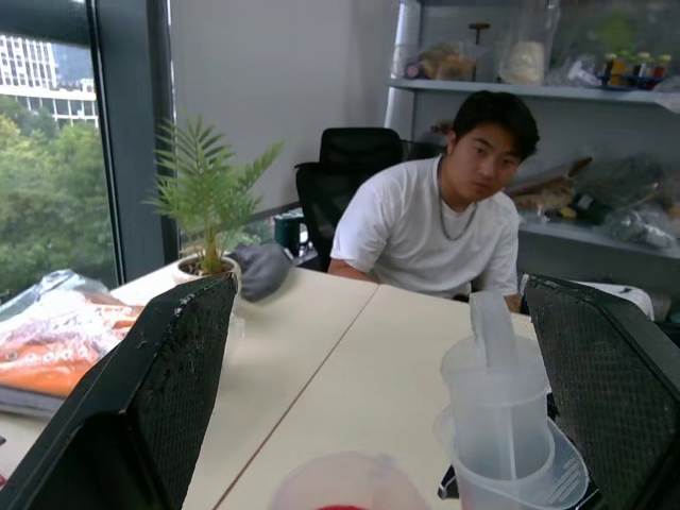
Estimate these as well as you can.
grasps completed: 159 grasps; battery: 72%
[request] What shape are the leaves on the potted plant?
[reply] The leaves are long, narrow and pointed, spreading out like feathers.
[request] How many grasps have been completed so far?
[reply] So far, 159 grasps have been completed.
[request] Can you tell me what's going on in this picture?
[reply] A person in a white T-shirt sits at a pale table with a potted plant and clear plastic containers on it, next to a window and cluttered shelves, with two black gripper fingers in the foreground.
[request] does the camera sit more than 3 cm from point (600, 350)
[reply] Yes
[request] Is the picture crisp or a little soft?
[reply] A little soft and grainy
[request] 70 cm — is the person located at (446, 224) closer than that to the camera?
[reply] No
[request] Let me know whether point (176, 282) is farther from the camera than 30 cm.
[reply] Yes
